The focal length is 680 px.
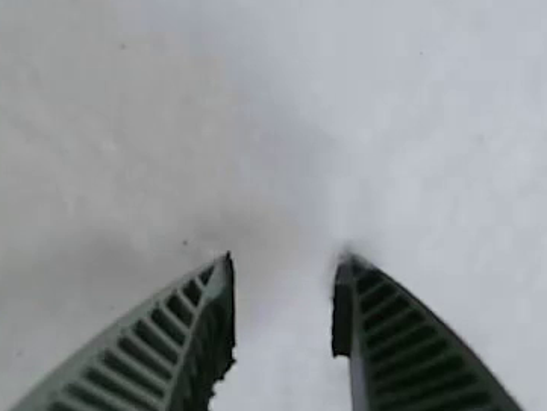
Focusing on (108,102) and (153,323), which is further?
(108,102)

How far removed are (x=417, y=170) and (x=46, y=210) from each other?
0.077m

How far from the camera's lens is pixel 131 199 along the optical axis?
5.50 inches

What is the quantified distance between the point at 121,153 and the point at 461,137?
0.232ft

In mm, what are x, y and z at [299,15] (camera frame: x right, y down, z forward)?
(5, -40, 141)

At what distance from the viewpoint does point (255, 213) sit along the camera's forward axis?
14.1 centimetres

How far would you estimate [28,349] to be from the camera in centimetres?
13.9

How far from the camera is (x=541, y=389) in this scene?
0.145 meters

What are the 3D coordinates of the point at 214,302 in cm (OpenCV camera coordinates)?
(-1.0, 1.6, 11.4)

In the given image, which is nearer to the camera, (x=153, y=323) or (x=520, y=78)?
(x=153, y=323)

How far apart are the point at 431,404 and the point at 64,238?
0.082 meters

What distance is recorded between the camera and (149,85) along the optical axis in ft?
0.458

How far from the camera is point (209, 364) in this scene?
0.360ft

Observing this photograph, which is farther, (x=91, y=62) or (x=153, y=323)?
(x=91, y=62)

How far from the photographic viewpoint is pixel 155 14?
0.458 ft

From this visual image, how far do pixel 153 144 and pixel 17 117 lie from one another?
0.093 ft

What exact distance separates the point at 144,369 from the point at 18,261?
5.4cm

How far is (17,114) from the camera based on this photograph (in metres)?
0.139

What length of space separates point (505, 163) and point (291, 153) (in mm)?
45

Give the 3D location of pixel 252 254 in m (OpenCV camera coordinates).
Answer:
(-0.004, 0.010, 0.141)

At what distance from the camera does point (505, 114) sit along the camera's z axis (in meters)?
0.143
